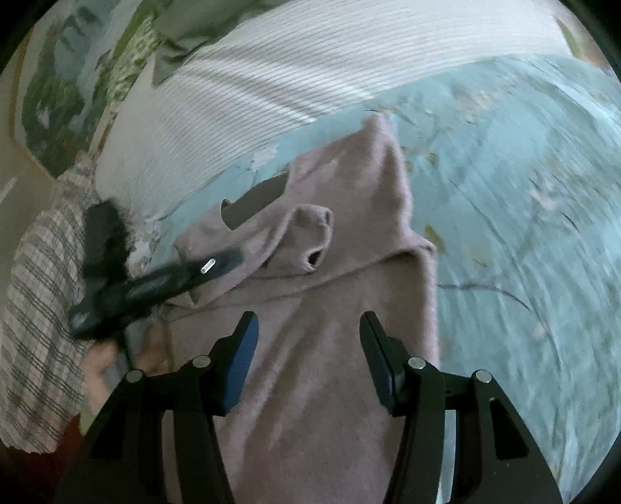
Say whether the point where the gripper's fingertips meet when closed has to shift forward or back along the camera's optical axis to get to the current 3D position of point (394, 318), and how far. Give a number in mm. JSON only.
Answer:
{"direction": "forward", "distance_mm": 27}

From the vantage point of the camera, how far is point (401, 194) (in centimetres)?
21.7

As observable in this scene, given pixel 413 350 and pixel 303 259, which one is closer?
pixel 413 350

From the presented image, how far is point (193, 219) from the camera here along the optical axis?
0.531m

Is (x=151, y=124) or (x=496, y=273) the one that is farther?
(x=151, y=124)

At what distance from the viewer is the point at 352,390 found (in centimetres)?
14.5

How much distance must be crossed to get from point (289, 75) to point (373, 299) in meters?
0.406

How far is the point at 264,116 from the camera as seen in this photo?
41.5 cm

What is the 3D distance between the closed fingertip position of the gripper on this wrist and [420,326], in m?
0.074

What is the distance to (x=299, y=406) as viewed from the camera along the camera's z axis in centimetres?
16.5

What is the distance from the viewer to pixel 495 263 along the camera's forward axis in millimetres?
132

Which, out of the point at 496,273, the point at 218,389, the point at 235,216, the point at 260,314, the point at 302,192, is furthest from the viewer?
the point at 235,216

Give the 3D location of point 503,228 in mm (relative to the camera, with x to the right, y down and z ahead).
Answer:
(149, -21, 137)

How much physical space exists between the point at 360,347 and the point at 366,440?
68mm

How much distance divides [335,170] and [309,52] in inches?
9.85

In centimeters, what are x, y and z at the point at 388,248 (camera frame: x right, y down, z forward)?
(6.7, -0.6, 19.1)

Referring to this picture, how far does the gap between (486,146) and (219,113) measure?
46.9 cm

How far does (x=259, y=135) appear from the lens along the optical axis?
0.451 m

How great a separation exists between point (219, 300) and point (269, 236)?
11.9 cm

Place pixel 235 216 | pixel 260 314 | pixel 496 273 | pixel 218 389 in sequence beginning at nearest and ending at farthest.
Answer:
1. pixel 218 389
2. pixel 496 273
3. pixel 260 314
4. pixel 235 216

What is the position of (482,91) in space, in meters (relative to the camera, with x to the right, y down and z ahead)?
(0.235, -0.223, 0.199)

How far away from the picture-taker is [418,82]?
293 millimetres

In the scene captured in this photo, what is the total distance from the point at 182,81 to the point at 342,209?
0.429m

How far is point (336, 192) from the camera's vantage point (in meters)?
0.278

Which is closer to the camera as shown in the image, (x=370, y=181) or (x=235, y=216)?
(x=370, y=181)

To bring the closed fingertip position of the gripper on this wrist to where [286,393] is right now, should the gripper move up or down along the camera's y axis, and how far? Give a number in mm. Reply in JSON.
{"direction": "down", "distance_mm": 82}

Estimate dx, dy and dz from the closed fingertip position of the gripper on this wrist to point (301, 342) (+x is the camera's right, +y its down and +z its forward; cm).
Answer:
(-0.7, 4.2, 7.9)
